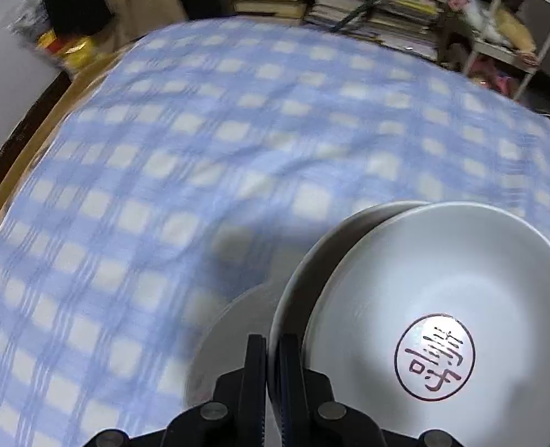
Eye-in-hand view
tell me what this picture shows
a black gripper is at some white dishes, one with a round red and black logo, on a table covered with a blue and white checked cloth, with clutter in the background.
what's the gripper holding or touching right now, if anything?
its black fingers are at the rim of a white round dish, seemingly gripping it.
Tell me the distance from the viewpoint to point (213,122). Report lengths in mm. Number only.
333
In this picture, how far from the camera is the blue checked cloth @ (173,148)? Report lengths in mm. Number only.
318
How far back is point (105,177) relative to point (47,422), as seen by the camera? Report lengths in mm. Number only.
107
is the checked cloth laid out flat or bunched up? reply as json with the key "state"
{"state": "laid out flat"}
